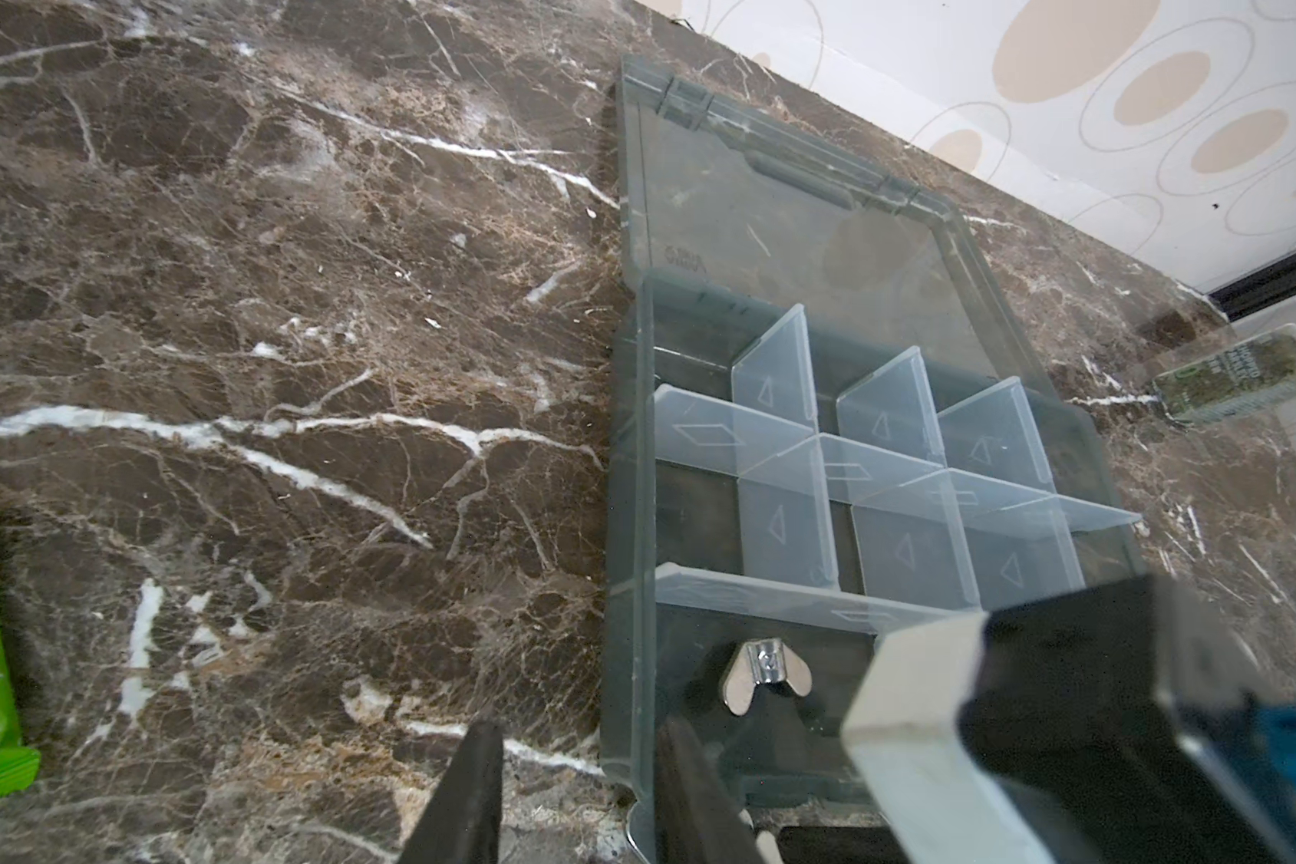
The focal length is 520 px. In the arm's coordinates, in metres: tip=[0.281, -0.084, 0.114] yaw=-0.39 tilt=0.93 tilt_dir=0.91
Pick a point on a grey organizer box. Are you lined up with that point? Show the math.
Grey organizer box: pixel (804, 546)
Where the gripper would land if it went straight down: (469, 732)
Error right in the image: about 0.120 m
Error up in the image: about 0.062 m
Image right, in the arm's axes = (cos(yaw), sin(yaw)) = (cos(-0.39), sin(-0.39)) = (0.925, -0.380)
Image up, in the arm's axes = (-sin(yaw), cos(yaw)) = (0.380, 0.925)
Move = error right * image right + error up * image up = 0.120 * (0.925, -0.380) + 0.062 * (0.380, 0.925) = (0.135, 0.012) m
Goal = tip + move = (0.281, -0.084) + (0.135, 0.012) = (0.416, -0.072) m
Length of the move = sqrt(0.135^2 + 0.012^2) = 0.136 m
Lined up (within 0.02 m)? 0.136 >= 0.02, so no
